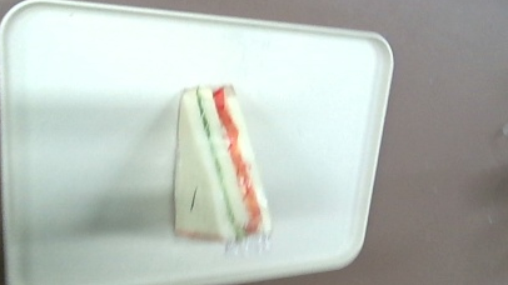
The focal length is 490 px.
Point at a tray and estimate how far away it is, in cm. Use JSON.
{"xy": [93, 76], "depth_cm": 40.1}
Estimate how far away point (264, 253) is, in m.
0.527
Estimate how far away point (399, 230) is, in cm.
60.8
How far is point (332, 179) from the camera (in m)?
0.538
